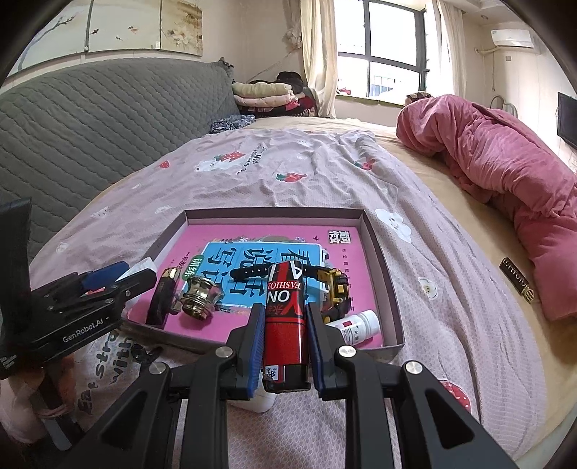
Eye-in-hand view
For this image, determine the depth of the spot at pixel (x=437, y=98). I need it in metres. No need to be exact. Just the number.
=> 0.54
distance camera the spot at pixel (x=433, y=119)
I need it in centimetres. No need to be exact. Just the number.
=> 55
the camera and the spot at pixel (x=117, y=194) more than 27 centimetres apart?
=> yes
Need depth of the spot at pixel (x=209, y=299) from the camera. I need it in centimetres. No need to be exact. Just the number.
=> 20
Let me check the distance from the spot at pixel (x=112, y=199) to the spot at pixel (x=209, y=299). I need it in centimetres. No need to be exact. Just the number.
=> 53
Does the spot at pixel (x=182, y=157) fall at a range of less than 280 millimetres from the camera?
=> no
